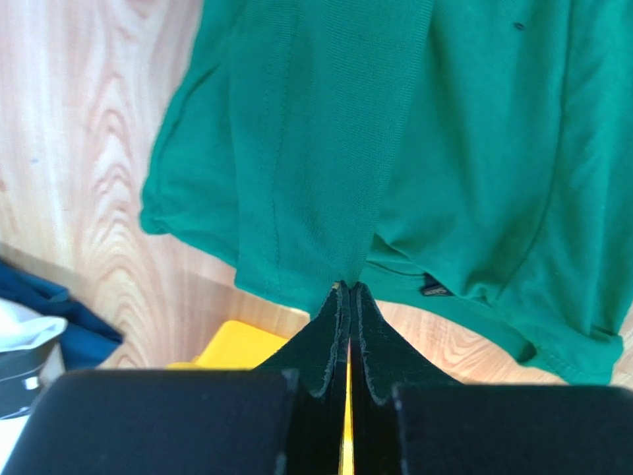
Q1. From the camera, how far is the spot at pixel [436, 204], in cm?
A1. Approx. 19.2 centimeters.

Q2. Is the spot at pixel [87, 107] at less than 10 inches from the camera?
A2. Yes.

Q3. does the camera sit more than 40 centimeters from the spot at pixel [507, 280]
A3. No.

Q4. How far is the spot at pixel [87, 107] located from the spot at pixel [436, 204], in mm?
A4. Approx. 175 millimeters.

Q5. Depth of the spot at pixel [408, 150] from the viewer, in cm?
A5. Approx. 18.5 centimeters.

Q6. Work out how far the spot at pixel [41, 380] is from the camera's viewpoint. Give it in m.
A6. Approx. 0.258 meters.

